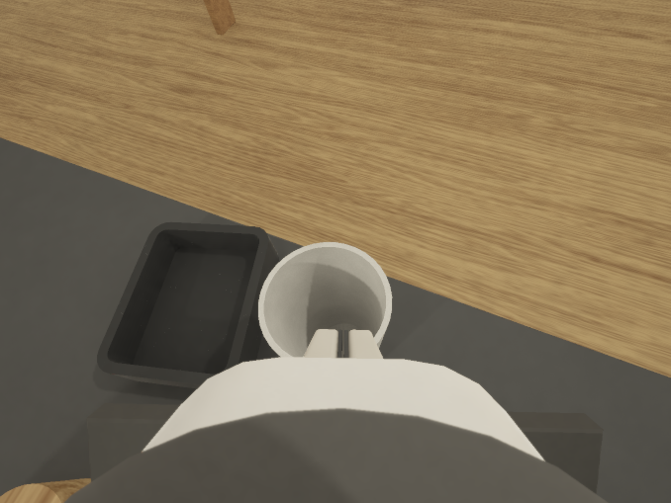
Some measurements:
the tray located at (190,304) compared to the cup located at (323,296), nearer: The cup
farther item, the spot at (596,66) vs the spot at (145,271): The spot at (596,66)
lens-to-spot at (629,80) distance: 1.494 m
